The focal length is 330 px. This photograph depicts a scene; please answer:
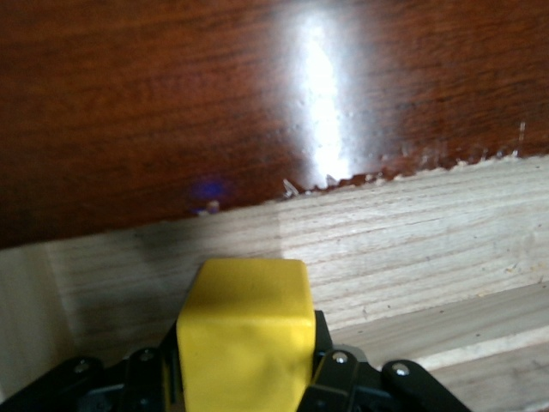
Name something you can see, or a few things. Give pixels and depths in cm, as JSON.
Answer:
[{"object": "small bright yellow cube", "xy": [244, 339], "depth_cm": 11.8}]

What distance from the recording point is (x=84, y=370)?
4.13 inches

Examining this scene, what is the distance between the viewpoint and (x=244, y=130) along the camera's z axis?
8.6 cm

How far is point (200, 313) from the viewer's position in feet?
0.392

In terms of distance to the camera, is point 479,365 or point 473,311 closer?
point 479,365

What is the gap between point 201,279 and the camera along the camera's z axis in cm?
14.3

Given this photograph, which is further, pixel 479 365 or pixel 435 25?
pixel 479 365

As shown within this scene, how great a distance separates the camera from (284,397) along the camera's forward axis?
0.406 ft

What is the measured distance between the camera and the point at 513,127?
0.309ft

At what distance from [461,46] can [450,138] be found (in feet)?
0.080

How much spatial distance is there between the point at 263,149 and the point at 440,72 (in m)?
0.053

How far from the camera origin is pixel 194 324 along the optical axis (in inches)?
4.60

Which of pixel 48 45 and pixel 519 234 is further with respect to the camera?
pixel 519 234

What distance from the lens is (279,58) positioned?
0.275 ft

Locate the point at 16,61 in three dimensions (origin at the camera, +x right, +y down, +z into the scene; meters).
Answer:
(-0.060, -0.034, 0.077)

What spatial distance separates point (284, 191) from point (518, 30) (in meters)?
0.078

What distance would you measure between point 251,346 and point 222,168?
68 millimetres

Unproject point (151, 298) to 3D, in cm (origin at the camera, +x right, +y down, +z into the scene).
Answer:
(-6.8, 4.9, 18.0)
